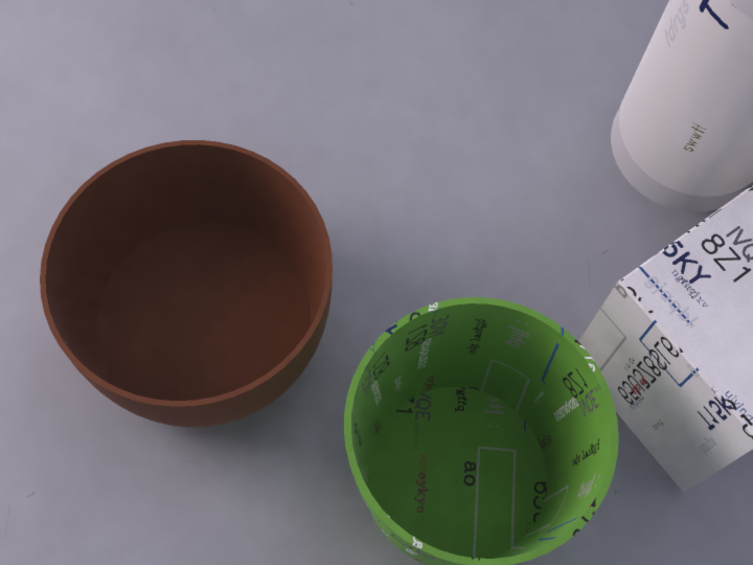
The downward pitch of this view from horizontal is 67°.
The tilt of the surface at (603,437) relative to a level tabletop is 85°.
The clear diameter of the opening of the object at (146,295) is 10 centimetres.
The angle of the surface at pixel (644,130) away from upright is 0°.
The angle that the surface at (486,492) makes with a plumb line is 90°.
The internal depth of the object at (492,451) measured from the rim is 7 centimetres.
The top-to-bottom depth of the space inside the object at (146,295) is 5 centimetres.
